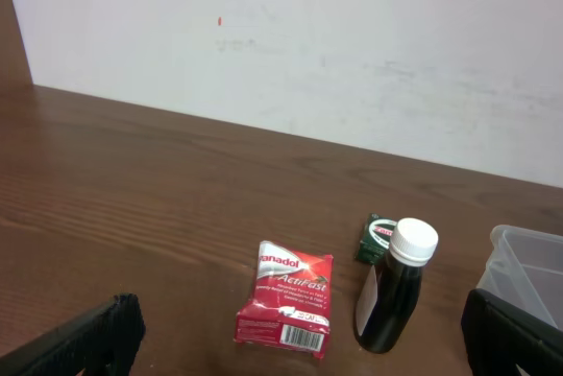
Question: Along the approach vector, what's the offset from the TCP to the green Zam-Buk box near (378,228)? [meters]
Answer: 0.246 m along the approach axis.

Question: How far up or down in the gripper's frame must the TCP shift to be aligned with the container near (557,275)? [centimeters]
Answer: In the tool frame, the vertical correction needed to align with the container near (557,275) is 12.0 cm down.

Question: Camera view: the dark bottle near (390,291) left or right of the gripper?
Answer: right

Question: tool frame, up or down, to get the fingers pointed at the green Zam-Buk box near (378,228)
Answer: Move down.

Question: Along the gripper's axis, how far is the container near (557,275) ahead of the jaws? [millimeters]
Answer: 155 mm from the fingertips.

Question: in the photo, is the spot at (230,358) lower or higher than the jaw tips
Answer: The spot at (230,358) is lower in the photo.

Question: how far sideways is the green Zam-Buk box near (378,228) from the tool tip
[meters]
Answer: About 0.092 m right, I think.

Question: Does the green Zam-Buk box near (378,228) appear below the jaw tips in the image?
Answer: No.

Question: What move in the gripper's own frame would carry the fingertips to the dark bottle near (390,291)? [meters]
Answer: You'd move 0.068 m right, 0.099 m down and 0.113 m forward.

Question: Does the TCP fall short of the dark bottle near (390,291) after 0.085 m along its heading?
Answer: Yes.

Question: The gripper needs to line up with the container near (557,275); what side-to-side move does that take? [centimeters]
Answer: Best guess: 22.4 cm right.

